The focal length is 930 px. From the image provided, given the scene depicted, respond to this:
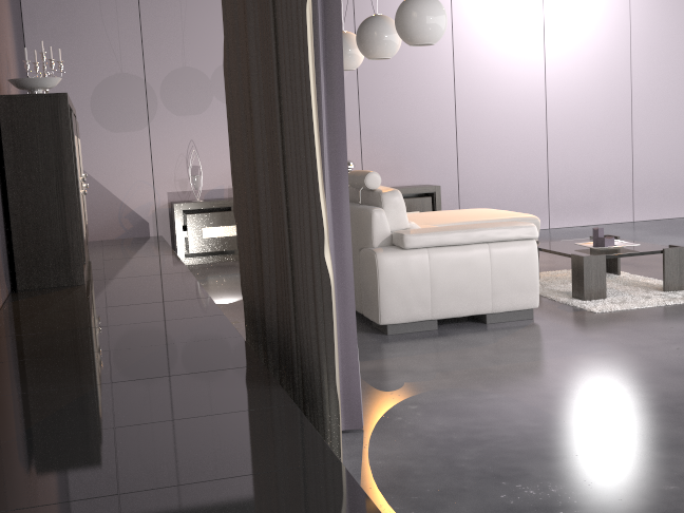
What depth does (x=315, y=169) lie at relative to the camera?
277 centimetres

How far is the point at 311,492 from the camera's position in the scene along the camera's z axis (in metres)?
1.99

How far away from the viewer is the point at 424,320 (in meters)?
4.97

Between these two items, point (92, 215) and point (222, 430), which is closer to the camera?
point (222, 430)

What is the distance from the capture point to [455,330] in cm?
496

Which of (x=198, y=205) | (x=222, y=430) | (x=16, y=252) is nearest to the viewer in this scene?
(x=222, y=430)

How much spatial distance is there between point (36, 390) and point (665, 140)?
843cm

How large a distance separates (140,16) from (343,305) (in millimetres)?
6012

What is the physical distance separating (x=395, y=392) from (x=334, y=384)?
1037 mm

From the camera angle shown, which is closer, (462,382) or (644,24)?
(462,382)

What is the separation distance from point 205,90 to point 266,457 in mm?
6864

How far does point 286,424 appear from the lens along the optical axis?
8.12 feet

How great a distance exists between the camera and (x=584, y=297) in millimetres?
5509

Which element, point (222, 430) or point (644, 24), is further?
point (644, 24)

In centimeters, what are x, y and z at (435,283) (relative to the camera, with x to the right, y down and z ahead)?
(50, 14, 494)

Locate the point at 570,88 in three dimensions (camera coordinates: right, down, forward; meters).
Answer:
(2.37, -1.74, 9.62)

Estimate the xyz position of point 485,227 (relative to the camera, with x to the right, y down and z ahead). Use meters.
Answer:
(0.77, -0.16, 5.00)

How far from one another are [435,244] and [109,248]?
10.8 feet

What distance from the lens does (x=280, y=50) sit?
317 cm

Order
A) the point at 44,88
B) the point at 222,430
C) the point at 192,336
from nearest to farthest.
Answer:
1. the point at 222,430
2. the point at 192,336
3. the point at 44,88

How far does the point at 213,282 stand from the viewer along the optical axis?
725 cm

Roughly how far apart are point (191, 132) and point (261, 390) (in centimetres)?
618

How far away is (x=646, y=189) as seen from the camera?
9972 millimetres
